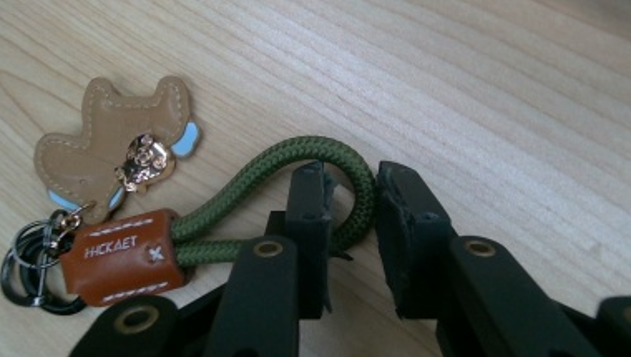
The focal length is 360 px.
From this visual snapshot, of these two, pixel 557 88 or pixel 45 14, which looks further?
pixel 45 14

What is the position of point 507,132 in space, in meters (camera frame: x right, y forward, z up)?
(0.058, 0.108, 0.014)

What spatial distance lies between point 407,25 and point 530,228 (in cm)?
7.3

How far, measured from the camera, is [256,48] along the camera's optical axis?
12.0cm

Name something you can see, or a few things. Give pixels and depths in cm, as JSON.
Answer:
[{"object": "orange-brown leather tag", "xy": [122, 254], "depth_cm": 11.1}, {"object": "tan bear-shaped charm", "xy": [113, 143], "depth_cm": 12.3}]

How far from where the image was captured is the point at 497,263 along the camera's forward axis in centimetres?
6.5

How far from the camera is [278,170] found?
11.9 centimetres

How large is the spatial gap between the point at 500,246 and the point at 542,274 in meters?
0.047

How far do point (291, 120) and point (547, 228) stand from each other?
0.084 m

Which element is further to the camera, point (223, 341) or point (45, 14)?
point (45, 14)

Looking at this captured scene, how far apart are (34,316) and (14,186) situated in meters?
0.045

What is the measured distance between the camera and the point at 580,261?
103mm

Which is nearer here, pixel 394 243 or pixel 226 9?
pixel 394 243

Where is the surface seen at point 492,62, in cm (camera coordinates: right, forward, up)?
(5.5, 11.0, 3.6)

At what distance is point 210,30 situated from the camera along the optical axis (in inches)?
4.81

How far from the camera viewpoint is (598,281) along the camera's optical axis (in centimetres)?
10.2

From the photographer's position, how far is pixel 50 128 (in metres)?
0.127

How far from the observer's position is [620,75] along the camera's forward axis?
0.344 ft
